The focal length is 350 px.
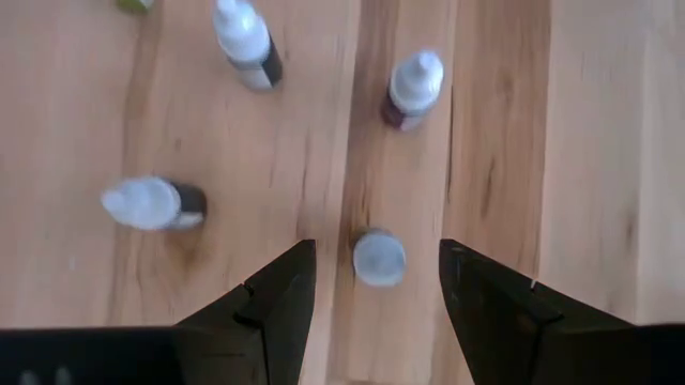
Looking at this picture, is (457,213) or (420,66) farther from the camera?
(457,213)

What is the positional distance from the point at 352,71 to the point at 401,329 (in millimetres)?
115

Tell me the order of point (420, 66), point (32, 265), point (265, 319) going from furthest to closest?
1. point (32, 265)
2. point (420, 66)
3. point (265, 319)

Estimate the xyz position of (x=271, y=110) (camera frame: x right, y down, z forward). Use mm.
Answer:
(-32, -36, 151)

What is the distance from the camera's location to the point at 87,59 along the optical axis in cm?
15.1

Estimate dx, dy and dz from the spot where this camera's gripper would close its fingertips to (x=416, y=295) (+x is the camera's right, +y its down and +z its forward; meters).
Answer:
(0.020, 0.025, 0.039)

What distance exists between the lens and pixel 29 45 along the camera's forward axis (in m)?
0.151

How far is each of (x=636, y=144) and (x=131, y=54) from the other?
0.760 feet

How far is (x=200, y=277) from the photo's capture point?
14.6 centimetres

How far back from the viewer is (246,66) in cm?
12.8

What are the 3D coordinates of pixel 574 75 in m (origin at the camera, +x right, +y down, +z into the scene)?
(0.106, -0.055, 0.158)

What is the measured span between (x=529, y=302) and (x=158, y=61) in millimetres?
166

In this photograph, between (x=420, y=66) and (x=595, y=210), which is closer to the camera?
(x=420, y=66)

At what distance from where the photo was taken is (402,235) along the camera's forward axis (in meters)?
0.150

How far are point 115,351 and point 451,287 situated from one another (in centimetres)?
7.9

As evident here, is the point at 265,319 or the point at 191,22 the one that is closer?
the point at 265,319

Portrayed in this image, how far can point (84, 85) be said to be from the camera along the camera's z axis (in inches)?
5.93

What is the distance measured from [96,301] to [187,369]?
0.140m

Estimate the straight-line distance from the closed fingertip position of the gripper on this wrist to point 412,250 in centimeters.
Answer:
4.5

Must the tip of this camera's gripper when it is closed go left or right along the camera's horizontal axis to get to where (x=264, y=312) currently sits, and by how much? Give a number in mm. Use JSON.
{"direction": "left", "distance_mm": 25}

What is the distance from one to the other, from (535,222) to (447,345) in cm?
6.6

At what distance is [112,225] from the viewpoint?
0.146 metres

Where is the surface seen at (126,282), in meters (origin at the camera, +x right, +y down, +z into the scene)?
(-0.092, 0.038, 0.145)

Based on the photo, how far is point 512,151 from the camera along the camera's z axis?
15.5cm

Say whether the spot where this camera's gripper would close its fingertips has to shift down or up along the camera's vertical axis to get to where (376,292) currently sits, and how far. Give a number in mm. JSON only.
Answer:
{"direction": "down", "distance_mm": 24}

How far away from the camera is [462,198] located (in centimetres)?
15.2

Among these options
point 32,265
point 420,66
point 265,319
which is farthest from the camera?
point 32,265
